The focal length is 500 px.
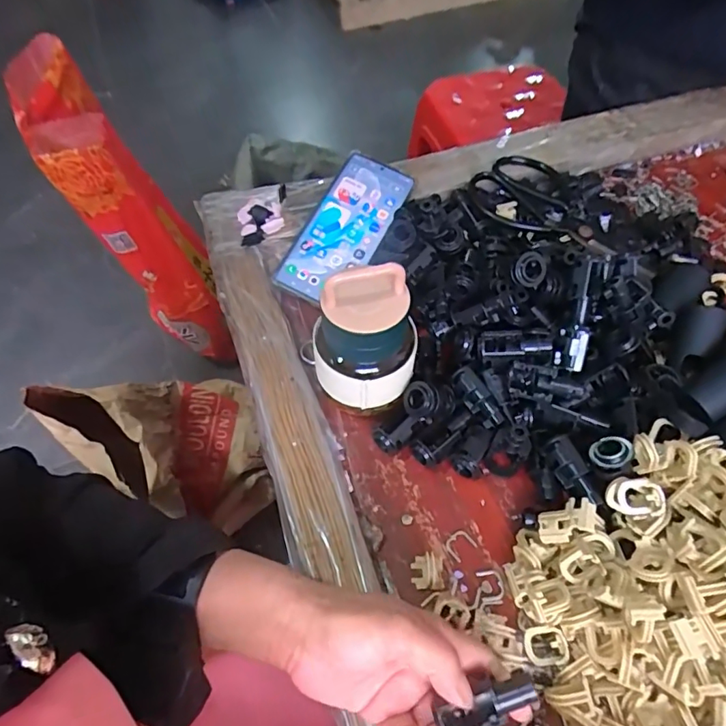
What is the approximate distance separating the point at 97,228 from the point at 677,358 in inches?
31.84

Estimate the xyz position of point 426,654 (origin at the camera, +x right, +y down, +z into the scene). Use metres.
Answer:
(0.030, 0.139, 0.238)

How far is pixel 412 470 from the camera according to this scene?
38.4 cm

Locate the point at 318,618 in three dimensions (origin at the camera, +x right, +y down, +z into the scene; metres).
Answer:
(-0.022, 0.127, 0.249)

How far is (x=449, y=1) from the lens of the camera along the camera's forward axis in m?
2.044

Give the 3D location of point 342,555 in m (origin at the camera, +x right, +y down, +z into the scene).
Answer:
(-0.013, 0.128, 0.334)

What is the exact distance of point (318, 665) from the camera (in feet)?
0.827

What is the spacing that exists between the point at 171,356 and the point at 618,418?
47.70 inches

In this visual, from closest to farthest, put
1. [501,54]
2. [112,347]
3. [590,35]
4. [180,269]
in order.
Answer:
[590,35] < [180,269] < [112,347] < [501,54]

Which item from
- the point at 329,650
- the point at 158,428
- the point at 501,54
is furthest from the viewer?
the point at 501,54

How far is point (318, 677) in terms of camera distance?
25.5 centimetres

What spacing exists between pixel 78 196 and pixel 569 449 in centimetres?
75.5

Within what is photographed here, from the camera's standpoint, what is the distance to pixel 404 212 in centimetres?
47.0

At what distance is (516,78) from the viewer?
1.091m

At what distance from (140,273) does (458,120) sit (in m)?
0.734

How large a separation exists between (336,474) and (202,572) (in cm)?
12.2

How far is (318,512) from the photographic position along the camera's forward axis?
0.356m

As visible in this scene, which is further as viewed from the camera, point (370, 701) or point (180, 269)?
point (180, 269)

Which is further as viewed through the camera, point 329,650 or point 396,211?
point 396,211

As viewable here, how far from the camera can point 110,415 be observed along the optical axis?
2.111ft

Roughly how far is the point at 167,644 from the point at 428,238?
35.6 centimetres

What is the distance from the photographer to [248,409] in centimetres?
90.4
